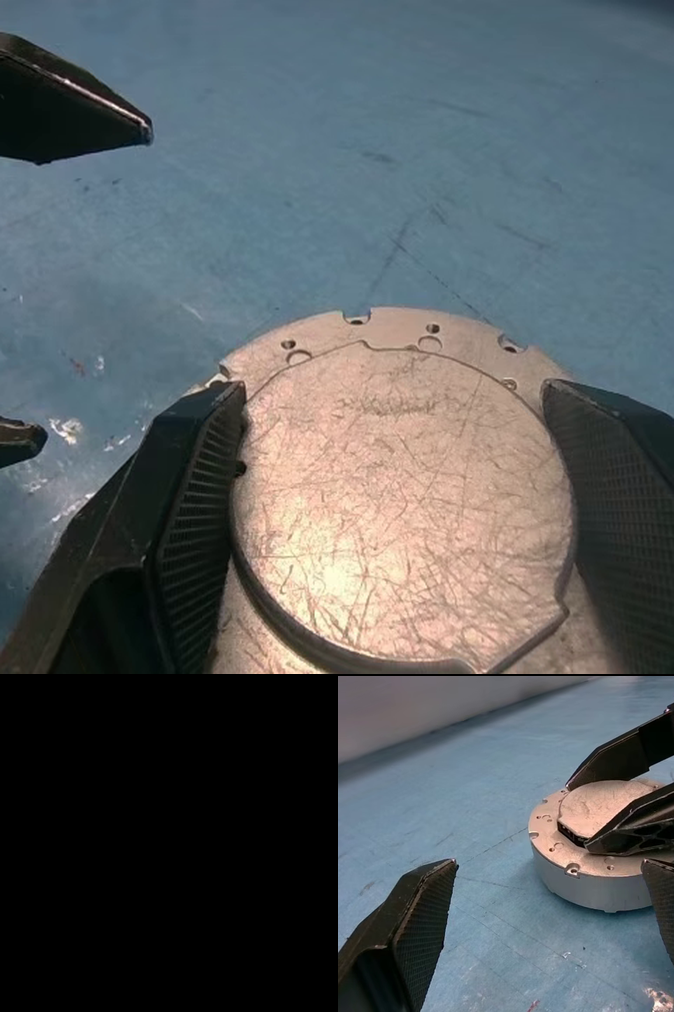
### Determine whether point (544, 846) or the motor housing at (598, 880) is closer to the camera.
The motor housing at (598, 880).

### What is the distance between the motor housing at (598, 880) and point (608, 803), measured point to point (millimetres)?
49mm.

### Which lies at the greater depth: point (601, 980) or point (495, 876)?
Point (495, 876).

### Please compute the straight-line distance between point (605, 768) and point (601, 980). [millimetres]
120mm.

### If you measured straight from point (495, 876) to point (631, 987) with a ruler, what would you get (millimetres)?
106mm.

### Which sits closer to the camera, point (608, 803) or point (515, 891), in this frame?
Point (608, 803).

